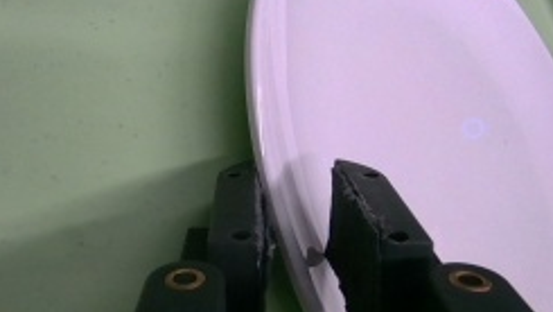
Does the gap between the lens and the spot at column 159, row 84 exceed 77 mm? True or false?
true
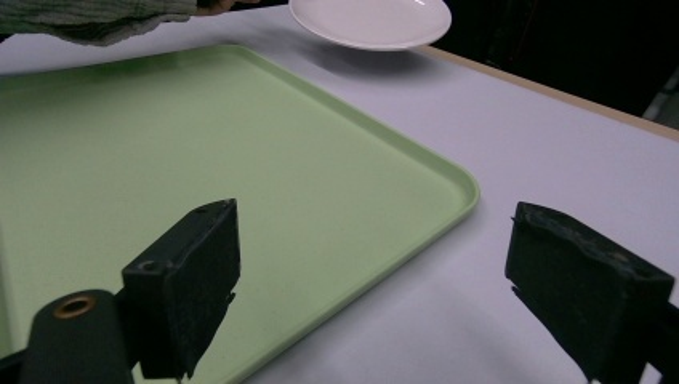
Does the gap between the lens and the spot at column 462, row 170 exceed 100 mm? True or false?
true
